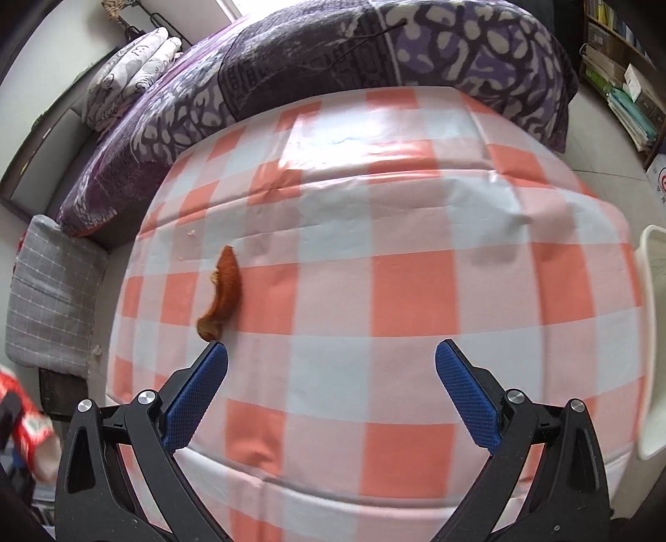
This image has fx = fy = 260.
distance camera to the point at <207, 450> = 16.5 cm
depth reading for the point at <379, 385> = 14.8 cm
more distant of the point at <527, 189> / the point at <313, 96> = The point at <313, 96>
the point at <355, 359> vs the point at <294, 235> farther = The point at <294, 235>
